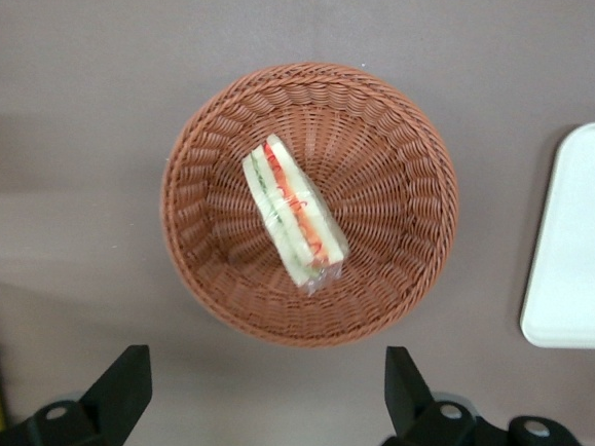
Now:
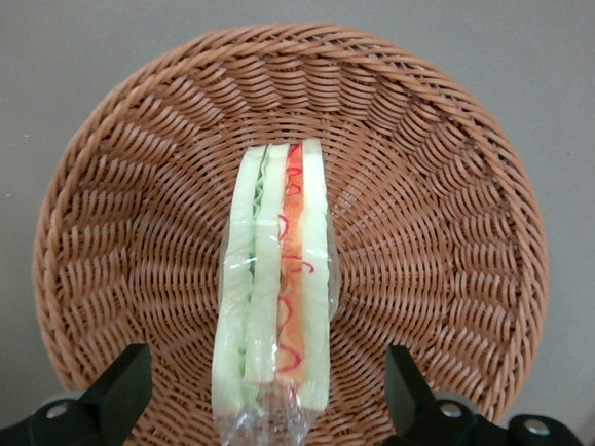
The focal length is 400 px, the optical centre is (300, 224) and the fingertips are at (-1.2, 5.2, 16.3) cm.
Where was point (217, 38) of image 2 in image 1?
[231, 88]
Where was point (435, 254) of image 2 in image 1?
[394, 172]
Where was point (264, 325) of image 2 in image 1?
[298, 240]
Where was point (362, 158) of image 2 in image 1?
[332, 125]
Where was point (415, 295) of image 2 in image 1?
[388, 202]
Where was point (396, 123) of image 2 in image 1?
[345, 103]
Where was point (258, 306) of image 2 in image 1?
[291, 234]
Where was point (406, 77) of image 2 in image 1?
[341, 79]
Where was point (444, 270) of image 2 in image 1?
[401, 182]
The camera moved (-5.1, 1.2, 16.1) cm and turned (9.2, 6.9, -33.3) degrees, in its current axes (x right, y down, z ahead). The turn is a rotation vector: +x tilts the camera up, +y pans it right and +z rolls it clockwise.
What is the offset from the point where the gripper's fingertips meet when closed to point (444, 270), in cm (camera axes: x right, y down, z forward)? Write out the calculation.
In image 1: (401, 182)
Lens distortion: small
With the camera's turn undone = (401, 182) rotated by (-9.2, -6.9, 33.3) degrees = (342, 291)
Shift in x = 342 - 444 = -102 px
Pixels from centre = 342 - 300 = 42 px
Depth = (focal length · move right - pixels from centre · move ahead) / shift = (400 · (-5.1) - 42 · 16.1) / (-102) = (-2040 - 676.2) / (-102) = -2716.2 / (-102) = 26.6 cm
Right of the camera = (x - centre x) · depth / focal length = (444 - 300) · 26.6 / 400 = 9.6 cm
Down from the camera = (y - centre y) · depth / focal length = (270 - 224) · 26.6 / 400 = 3.1 cm
Offset = (right, down, depth) - fingertips = (9.6, 3.1, 26.6) - (-1.2, 5.2, 16.3) = (10.8, -2.1, 10.3) cm
Between the fingers? no
